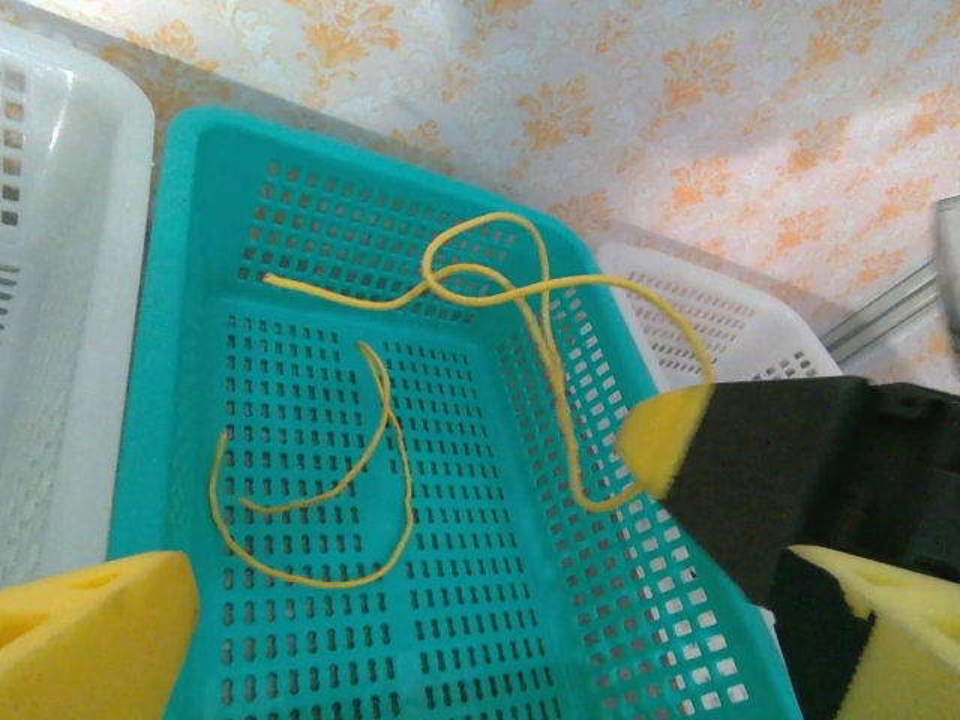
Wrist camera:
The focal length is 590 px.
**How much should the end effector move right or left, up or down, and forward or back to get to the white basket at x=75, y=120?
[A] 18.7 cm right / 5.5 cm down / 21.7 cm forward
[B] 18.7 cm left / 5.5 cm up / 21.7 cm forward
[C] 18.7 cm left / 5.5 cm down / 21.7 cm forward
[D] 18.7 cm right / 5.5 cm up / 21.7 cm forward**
B

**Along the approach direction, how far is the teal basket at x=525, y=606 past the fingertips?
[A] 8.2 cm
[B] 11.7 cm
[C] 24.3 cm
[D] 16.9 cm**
D

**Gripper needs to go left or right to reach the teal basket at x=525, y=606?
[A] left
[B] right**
B

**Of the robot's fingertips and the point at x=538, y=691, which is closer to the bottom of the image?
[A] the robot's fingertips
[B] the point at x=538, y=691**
B

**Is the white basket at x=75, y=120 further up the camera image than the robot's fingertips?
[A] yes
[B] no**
A

